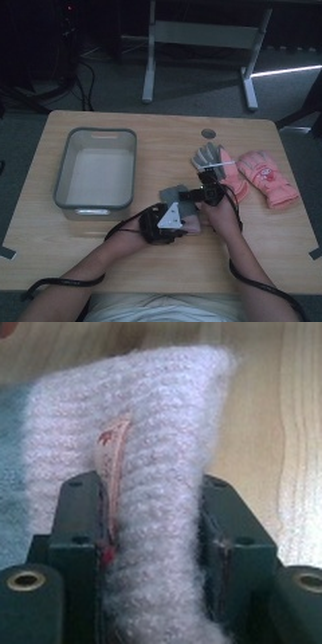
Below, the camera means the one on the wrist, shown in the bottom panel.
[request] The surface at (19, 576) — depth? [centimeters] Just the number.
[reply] 6.8
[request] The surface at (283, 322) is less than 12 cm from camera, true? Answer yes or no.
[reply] No
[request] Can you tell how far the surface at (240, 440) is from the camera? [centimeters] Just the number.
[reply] 14.5
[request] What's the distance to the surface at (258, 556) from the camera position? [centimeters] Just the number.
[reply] 7.7
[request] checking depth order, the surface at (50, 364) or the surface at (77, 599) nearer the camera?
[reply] surface at (77, 599)
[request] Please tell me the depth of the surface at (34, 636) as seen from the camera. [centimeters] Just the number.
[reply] 5.5
